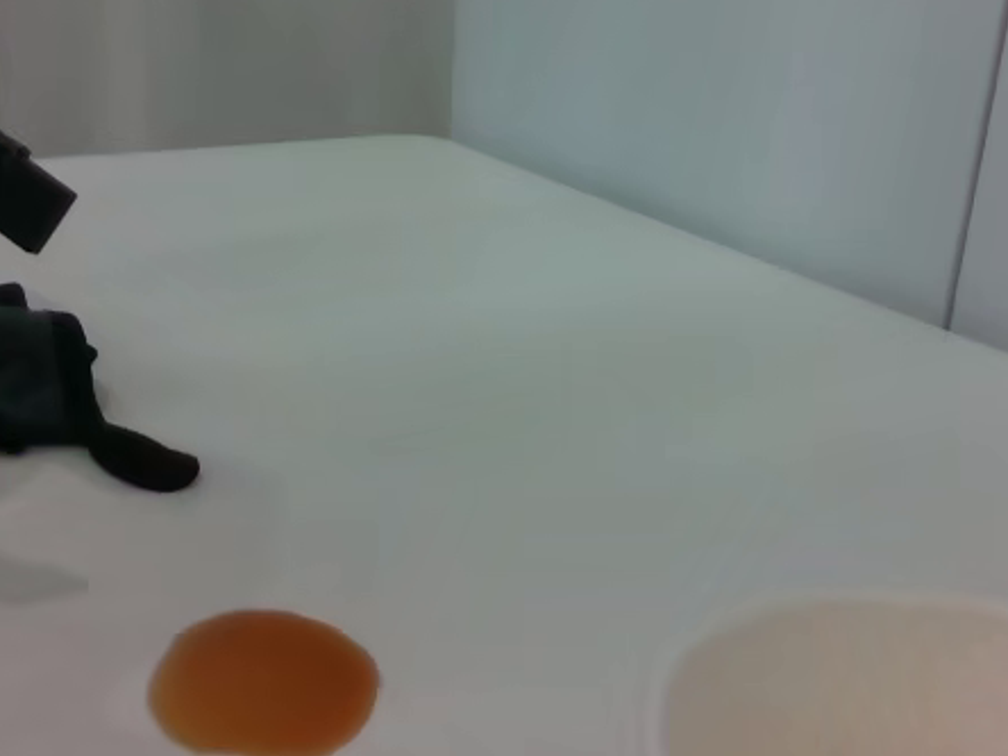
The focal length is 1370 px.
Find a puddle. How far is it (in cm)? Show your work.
Position in the image: (262, 684)
Edges: (148, 686), (378, 686)
Span in pixels = 378 − 148 = 230 px
True span ≈ 4.7 cm
Distance = focal length × true span / span in pixels = 1370 × 4.7 / 230 = 28.0 cm
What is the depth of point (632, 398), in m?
0.459
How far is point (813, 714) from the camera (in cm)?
29.6
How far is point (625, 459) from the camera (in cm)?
41.3
